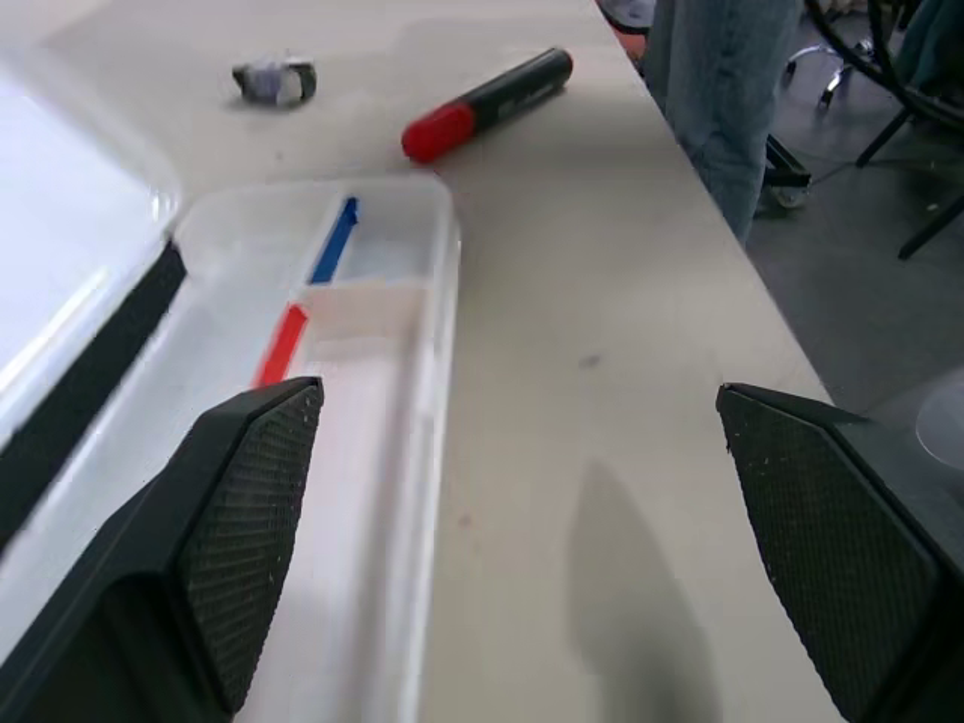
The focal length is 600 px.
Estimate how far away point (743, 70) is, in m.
0.892
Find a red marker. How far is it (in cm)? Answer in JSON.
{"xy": [533, 82], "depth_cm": 27.9}
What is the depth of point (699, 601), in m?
0.110
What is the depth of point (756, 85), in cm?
90.9
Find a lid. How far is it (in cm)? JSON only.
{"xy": [88, 199], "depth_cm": 16.1}
